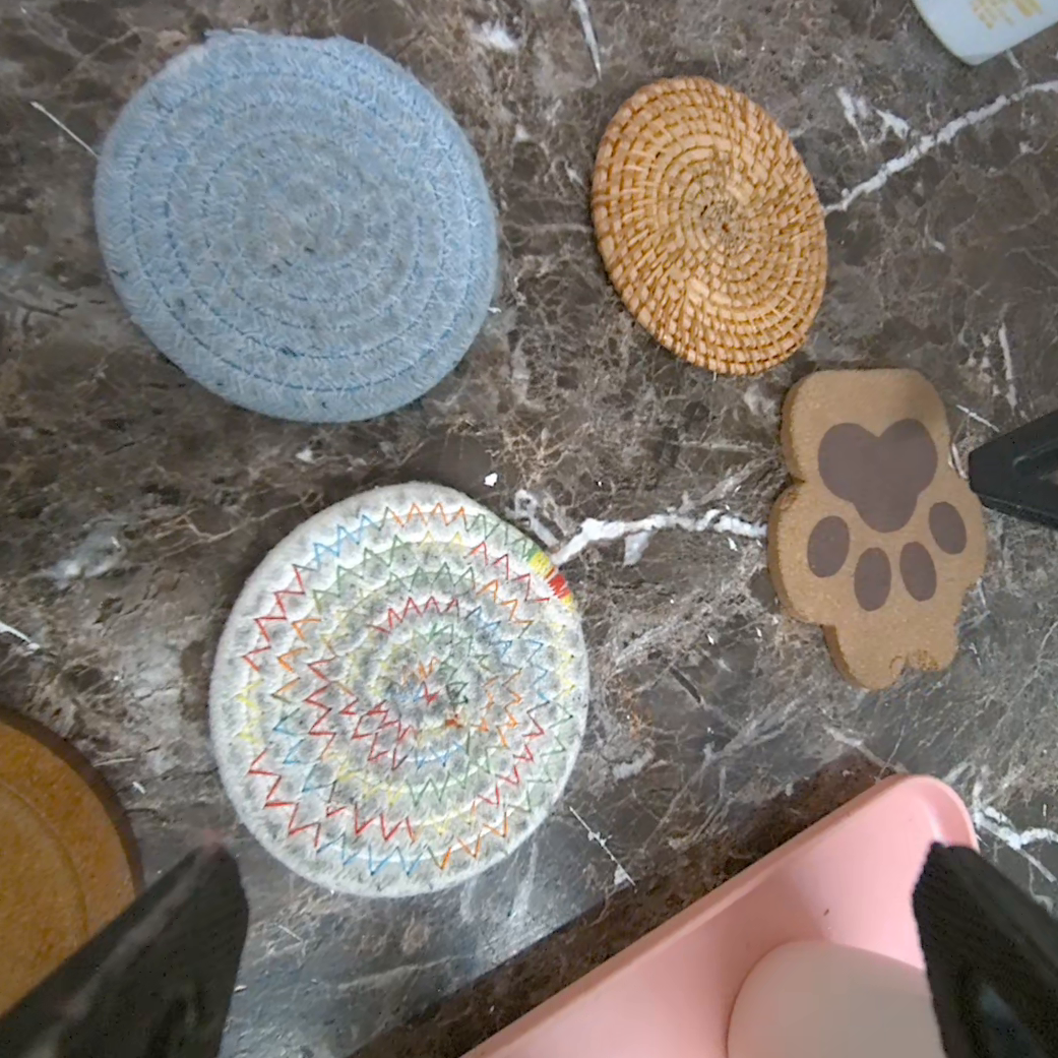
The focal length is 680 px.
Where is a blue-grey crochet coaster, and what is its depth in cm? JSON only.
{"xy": [297, 216], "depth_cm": 19.2}
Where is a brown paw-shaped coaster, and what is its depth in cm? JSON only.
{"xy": [879, 521], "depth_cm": 28.0}
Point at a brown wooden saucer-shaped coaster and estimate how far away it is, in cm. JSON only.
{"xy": [703, 191], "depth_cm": 25.6}
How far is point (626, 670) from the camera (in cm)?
23.1
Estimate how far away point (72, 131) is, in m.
0.177
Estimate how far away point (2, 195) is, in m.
0.169
